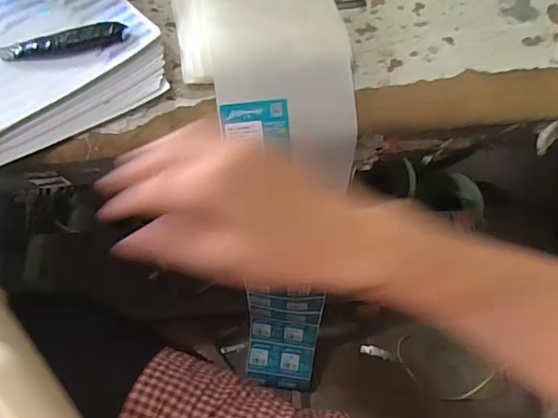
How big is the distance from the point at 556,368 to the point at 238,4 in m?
0.371

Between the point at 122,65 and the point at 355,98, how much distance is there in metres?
0.196

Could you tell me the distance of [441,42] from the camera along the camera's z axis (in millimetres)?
434

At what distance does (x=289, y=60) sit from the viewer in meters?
0.398

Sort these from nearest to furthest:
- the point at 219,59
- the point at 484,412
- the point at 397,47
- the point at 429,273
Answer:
the point at 429,273
the point at 219,59
the point at 397,47
the point at 484,412

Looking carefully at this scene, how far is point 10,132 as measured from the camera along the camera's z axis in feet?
1.229

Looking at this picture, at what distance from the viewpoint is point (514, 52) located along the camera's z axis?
16.88 inches

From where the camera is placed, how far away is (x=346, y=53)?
0.403 meters

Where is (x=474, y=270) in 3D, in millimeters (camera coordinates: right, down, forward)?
(104, 34, 248)

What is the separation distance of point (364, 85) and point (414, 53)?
5.9 centimetres

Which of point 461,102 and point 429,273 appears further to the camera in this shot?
point 461,102

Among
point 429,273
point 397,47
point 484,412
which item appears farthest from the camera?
point 484,412

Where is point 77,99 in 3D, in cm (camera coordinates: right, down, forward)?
(-16.6, -8.8, 38.8)

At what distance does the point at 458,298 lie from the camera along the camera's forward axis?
249mm

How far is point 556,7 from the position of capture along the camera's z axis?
1.477 feet

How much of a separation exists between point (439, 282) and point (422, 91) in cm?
21.6

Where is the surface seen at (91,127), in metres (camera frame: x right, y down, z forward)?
(-0.153, -0.064, 0.383)

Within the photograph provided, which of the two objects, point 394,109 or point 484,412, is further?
point 484,412

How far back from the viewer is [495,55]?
42.6 centimetres

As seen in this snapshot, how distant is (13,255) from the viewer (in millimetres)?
911

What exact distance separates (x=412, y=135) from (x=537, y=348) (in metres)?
0.204

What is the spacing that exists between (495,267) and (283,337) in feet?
1.838

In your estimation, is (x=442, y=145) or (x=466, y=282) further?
(x=442, y=145)
